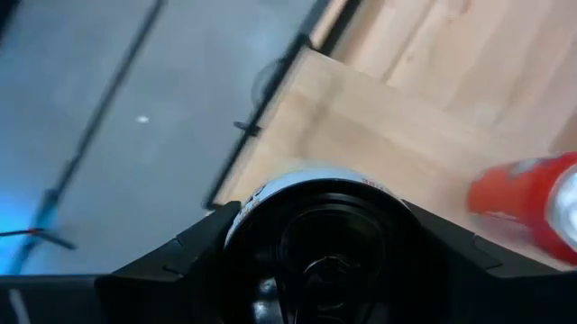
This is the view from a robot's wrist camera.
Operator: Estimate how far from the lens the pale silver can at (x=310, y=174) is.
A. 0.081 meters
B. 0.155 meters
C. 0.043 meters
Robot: A
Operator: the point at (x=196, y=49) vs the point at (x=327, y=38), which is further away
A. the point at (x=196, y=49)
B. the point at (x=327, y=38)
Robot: A
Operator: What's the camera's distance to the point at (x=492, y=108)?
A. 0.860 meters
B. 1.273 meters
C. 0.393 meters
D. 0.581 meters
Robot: C
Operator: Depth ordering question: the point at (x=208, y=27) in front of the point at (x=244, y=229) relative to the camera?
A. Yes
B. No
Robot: B
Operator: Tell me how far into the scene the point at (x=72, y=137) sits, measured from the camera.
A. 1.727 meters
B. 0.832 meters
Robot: A
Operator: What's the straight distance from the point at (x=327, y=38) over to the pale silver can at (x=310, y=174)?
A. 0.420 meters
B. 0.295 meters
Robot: A
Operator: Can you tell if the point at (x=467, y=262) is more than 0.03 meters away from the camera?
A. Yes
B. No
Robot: A
